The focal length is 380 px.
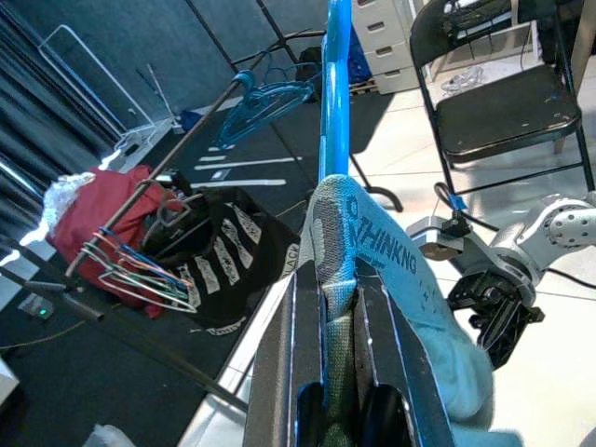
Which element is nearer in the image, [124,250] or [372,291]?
[372,291]

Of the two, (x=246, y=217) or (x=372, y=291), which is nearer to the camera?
(x=372, y=291)

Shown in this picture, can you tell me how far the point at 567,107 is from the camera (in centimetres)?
102.7

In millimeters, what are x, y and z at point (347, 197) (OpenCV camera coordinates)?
(13, -7, 105)

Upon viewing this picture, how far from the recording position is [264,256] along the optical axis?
1059 mm

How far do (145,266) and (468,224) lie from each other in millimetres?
709

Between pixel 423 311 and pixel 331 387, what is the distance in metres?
0.08

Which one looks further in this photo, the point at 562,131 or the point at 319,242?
the point at 562,131

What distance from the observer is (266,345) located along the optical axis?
77mm

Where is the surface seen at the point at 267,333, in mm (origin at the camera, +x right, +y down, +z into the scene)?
(-7, 23, 79)

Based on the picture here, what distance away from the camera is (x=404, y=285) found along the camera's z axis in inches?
5.47

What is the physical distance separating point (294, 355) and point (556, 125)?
3.947 ft

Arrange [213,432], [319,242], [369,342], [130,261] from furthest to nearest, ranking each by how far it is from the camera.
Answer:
[213,432] > [130,261] > [319,242] > [369,342]

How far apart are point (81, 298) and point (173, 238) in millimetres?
281

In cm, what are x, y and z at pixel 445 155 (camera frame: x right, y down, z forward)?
(45.4, -21.0, 118.2)

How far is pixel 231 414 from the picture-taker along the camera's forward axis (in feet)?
3.99

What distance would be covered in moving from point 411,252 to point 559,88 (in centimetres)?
124.4

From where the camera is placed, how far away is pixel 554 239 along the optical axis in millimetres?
408

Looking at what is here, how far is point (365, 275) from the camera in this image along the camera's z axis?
0.304ft

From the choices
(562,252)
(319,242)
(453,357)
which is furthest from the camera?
(562,252)

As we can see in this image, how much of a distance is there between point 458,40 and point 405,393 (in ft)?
4.20

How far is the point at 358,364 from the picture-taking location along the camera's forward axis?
76 millimetres

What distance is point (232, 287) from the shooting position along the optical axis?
3.484 ft
